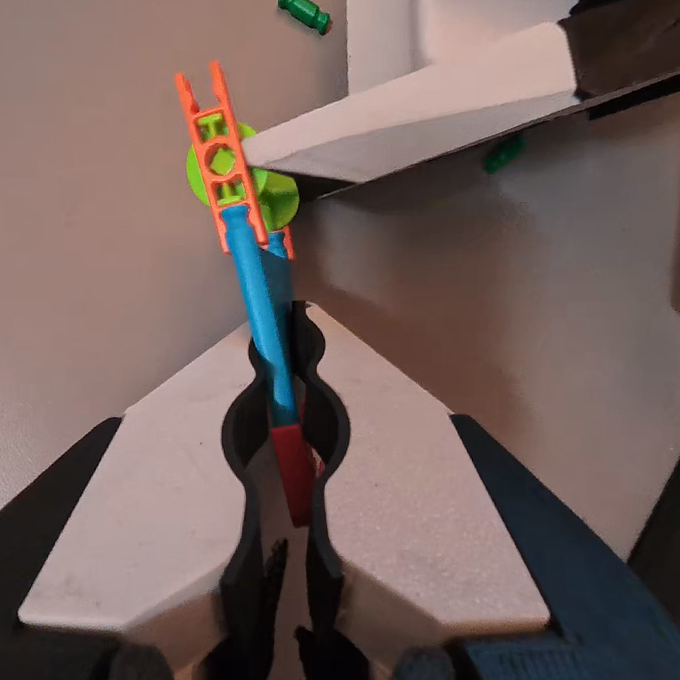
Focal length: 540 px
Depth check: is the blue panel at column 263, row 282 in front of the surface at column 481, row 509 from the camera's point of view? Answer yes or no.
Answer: No
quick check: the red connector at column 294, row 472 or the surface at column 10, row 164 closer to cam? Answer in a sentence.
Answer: The red connector at column 294, row 472 is closer.
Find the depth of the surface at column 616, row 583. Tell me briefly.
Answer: Maybe 2.7 in.
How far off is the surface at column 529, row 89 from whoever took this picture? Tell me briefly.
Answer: Around 4.4 in.
